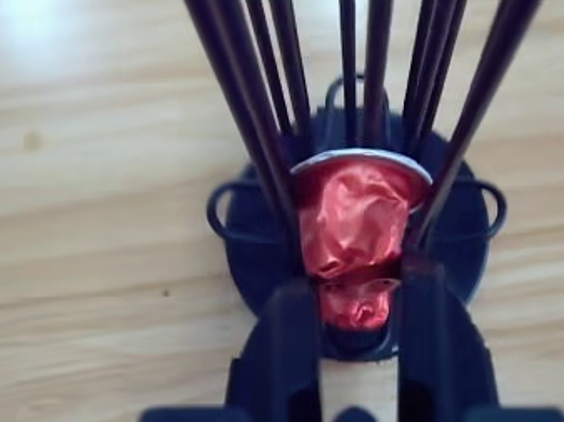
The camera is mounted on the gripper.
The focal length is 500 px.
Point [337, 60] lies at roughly 24.3 cm from the camera.
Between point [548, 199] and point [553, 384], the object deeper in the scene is point [548, 199].
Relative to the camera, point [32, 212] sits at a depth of 23.2 cm.
